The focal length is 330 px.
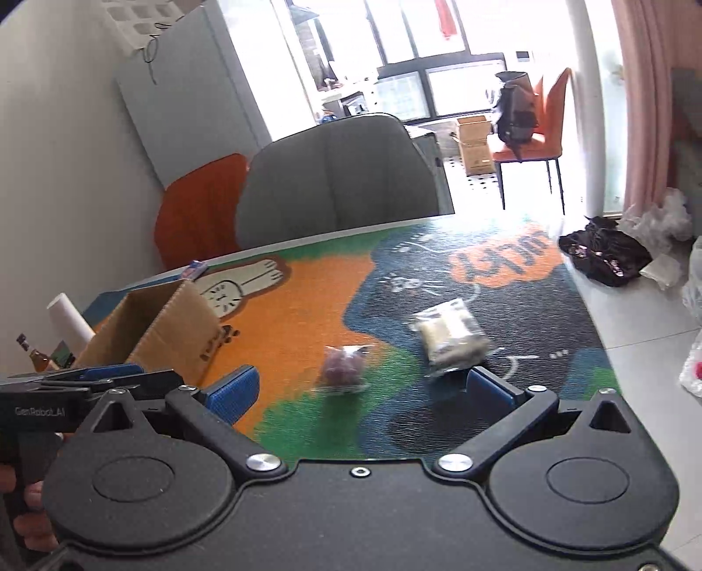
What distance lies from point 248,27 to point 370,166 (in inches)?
28.70

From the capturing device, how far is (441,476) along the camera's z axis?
0.053 m

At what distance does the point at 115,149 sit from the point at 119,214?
248 mm

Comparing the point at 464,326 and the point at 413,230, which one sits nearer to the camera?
the point at 464,326

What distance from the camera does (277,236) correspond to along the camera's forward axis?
29.01 inches

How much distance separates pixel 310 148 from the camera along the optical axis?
2.302 feet

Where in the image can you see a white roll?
[70, 321]

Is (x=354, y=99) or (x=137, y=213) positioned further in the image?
(x=354, y=99)

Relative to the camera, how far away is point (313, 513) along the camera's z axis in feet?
0.146

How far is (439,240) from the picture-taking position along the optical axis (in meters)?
0.453

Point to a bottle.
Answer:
[35, 356]

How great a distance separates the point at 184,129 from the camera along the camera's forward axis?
0.901m

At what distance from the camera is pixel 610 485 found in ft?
0.130

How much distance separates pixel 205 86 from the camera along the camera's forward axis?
0.801 metres

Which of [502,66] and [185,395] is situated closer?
[185,395]

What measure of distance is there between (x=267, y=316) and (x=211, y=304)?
0.145 meters

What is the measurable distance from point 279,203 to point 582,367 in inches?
26.95

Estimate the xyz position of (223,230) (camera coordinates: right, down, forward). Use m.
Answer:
(-0.440, -0.197, 0.976)

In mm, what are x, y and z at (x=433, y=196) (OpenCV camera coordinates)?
(138, -183, 599)
